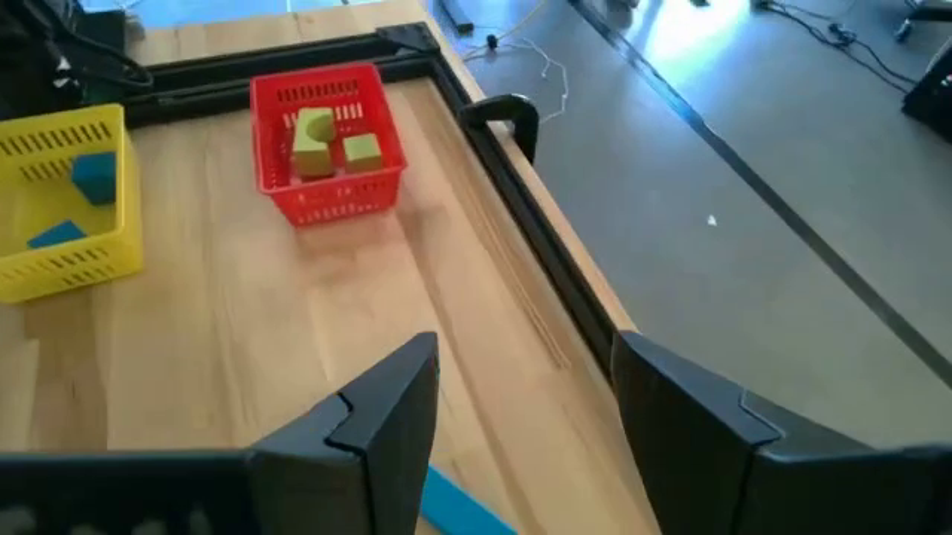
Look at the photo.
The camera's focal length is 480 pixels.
how far is the yellow tray @ column 67, row 254 away from the gripper tips
Use cm. No need to be exact.
Answer: 37 cm
